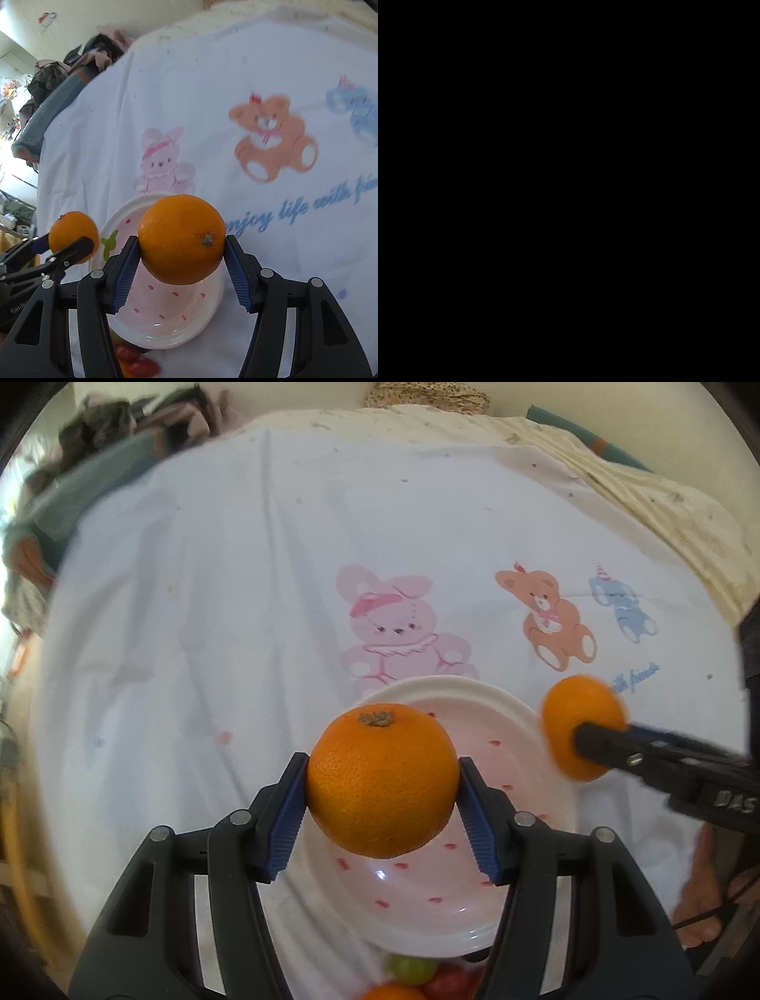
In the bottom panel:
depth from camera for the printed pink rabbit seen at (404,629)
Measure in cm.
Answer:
25.4 cm
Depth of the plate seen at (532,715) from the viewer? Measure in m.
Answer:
0.207 m
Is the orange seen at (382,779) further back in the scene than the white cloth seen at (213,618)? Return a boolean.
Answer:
false
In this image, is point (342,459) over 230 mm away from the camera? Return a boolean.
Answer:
true
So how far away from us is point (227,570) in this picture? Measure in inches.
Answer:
10.0 in
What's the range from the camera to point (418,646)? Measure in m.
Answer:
0.247 m
